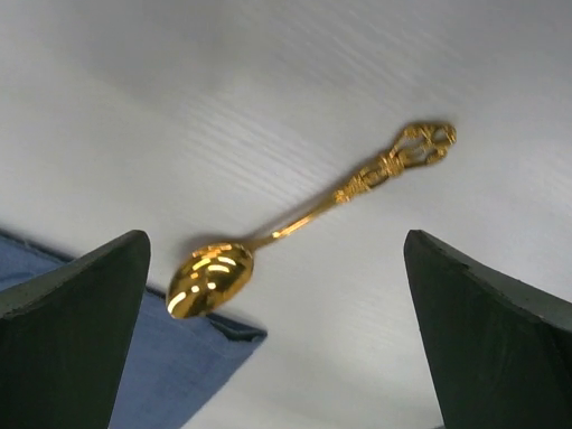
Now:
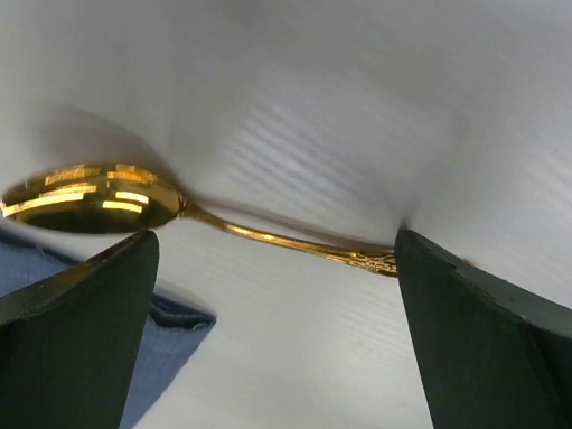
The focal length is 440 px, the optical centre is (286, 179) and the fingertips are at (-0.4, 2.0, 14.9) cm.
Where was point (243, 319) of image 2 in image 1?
[287, 330]
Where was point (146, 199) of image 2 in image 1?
[231, 261]
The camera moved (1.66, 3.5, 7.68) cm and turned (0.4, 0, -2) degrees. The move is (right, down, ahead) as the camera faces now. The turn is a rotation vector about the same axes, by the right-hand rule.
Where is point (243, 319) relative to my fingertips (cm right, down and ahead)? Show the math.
Same point in image 1: (287, 330)
Lens distortion: small
With the camera's turn undone = (287, 330) rotated by (-0.4, 0, 2) degrees = (282, 333)
Parallax in x = 282 - 243 = 39 px
Pixels from centre = 282 - 286 = -4 px
Depth = (focal length * move right - pixels from centre * move ahead) / parallax = (440 * 1.66 - (-4) * 7.68) / 39 = (730.4 - (-30.72)) / 39 = 761.12 / 39 = 19.5 cm
Right of the camera = (x - centre x) * depth / focal length = (243 - 286) * 19.5 / 440 = -1.9 cm
Down from the camera = (y - centre y) * depth / focal length = (319 - 179) * 19.5 / 440 = 6.2 cm
Offset = (right, down, depth) - fingertips = (-1.9, 6.2, 19.5) - (-0.4, 2.0, 14.9) = (-1.5, 4.2, 4.6) cm
Would closing now pinch that exact spot? no
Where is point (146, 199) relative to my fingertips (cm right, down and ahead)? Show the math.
Same point in image 1: (231, 261)
Lens distortion: small
With the camera's turn undone = (231, 261) rotated by (-0.4, 0, 2) degrees = (228, 262)
Parallax in x = 228 - 146 = 82 px
Pixels from centre = 228 - 286 = -58 px
Depth = (focal length * move right - pixels from centre * move ahead) / parallax = (440 * 1.66 - (-58) * 7.68) / 82 = (730.4 - (-445.44)) / 82 = 1175.84 / 82 = 14.3 cm
Right of the camera = (x - centre x) * depth / focal length = (146 - 286) * 14.3 / 440 = -4.5 cm
Down from the camera = (y - centre y) * depth / focal length = (199 - 179) * 14.3 / 440 = 0.7 cm
Offset = (right, down, depth) - fingertips = (-4.5, 0.7, 14.3) - (-0.4, 2.0, 14.9) = (-4.1, -1.3, -0.6) cm
Would closing now pinch that exact spot? maybe
